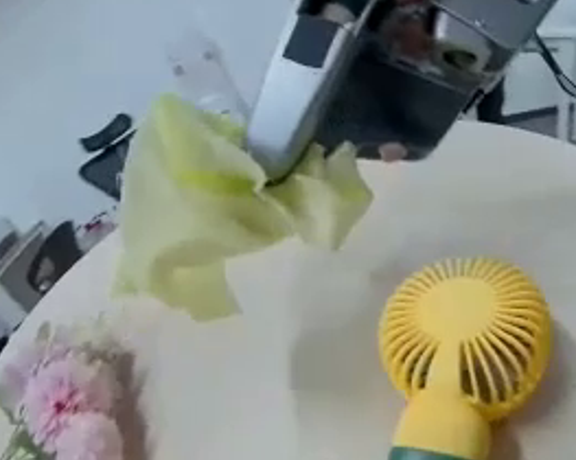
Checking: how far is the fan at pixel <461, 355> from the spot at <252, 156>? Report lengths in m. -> 0.128 meters.
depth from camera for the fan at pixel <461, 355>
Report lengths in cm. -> 9.5 centimeters.
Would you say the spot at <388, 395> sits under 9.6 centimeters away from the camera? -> No.
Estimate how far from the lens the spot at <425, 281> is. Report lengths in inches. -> 4.7 inches.
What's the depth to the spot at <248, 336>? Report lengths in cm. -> 24.2 centimeters.
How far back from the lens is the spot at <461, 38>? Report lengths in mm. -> 136 millimeters.
